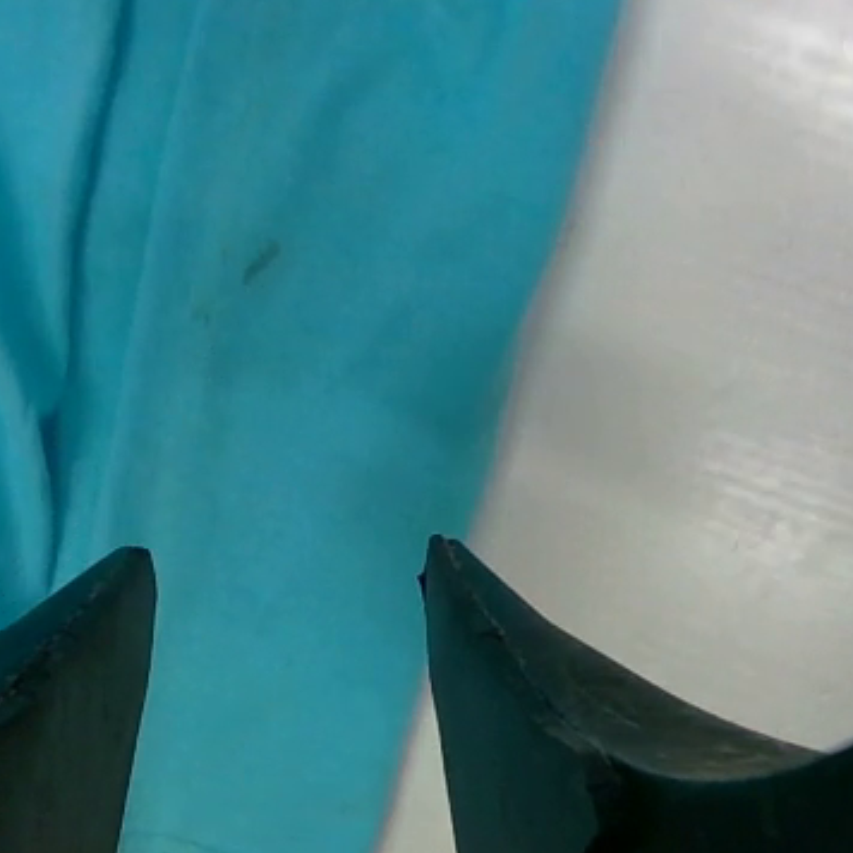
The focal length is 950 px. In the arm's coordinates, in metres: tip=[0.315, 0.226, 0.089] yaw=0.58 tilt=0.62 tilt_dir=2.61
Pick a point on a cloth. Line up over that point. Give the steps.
Cloth: at (116, 195)
Spot straight below the gripper: (385, 443)
Gap right in the image ≈ -0.059 m
Gap up in the image ≈ 0.052 m
Image right, in the arm's axes = (cos(yaw), sin(yaw)) = (cos(0.58), sin(0.58)) = (0.836, 0.548)
Image up, in the arm's axes = (-sin(yaw), cos(yaw)) = (-0.548, 0.836)
Move = gap right * image right + gap up * image up = -0.059 * (0.836, 0.548) + 0.052 * (-0.548, 0.836) = (-0.078, 0.011) m
Goal = tip + move = (0.315, 0.226) + (-0.078, 0.011) = (0.237, 0.237) m
Distance to move = sqrt((-0.078)^2 + 0.011^2) = 0.079 m
Already lined up (within 0.02 m)? 0.079 >= 0.02, so no
